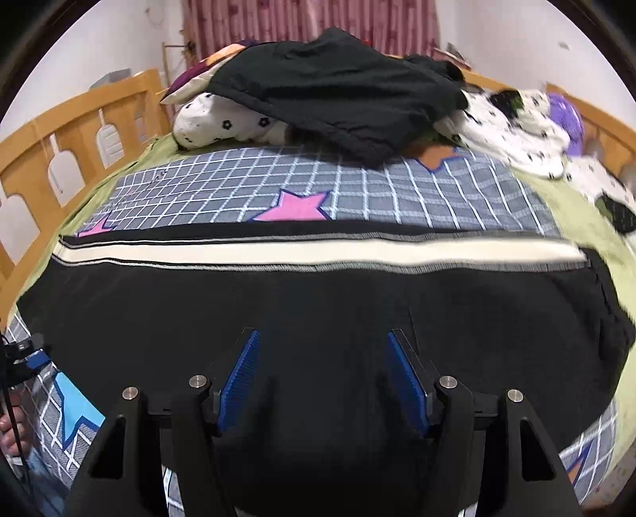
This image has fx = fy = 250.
Question: How far are the spot at pixel (221, 123) and the spot at pixel (478, 263) from each other? Measure in centimeters.
Answer: 61 cm

Question: Estimate, in the real 3D scene, the distance from the spot at pixel (226, 397) to the spot at pixel (493, 231). Measure in centimeters.
Answer: 29 cm

Question: hey which is further back, the spot at pixel (478, 263) or the spot at pixel (221, 123)
Answer: the spot at pixel (221, 123)

Question: Tell me if the spot at pixel (333, 113) is nearer to the camera than 20 cm. True or false?
Answer: false

